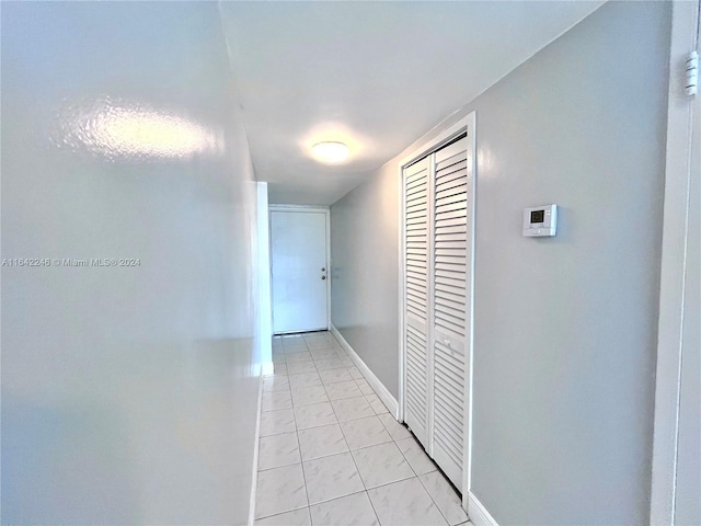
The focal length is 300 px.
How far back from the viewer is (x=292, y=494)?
64.1 inches

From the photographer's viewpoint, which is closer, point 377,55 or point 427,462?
point 377,55

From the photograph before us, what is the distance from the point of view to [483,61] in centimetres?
111

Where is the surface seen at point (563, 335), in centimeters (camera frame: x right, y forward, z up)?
(71, 99, -24)

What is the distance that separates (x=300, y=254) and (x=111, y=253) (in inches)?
173

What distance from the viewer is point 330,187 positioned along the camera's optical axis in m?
3.29

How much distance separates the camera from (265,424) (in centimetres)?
227

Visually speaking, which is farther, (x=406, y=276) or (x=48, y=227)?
(x=406, y=276)

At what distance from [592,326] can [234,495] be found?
4.28 ft

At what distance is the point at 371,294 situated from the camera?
2.87m

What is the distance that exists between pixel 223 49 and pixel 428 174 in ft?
4.07

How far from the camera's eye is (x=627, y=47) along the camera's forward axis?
0.80 meters

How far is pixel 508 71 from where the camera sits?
1160 mm

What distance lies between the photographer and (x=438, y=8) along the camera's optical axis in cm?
85

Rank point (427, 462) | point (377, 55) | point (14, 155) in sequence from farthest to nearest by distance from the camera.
point (427, 462)
point (377, 55)
point (14, 155)

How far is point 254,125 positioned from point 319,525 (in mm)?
2088

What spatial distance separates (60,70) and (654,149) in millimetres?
1137

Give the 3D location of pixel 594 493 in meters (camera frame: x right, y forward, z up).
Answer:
(0.74, 0.91, -0.70)

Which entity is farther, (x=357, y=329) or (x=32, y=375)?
(x=357, y=329)

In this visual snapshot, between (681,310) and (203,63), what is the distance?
127 centimetres

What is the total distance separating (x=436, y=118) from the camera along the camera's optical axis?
1.58 meters

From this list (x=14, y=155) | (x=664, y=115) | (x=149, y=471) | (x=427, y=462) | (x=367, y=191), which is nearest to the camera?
(x=14, y=155)

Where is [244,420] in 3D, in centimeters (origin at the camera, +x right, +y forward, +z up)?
(-50, 142, -75)
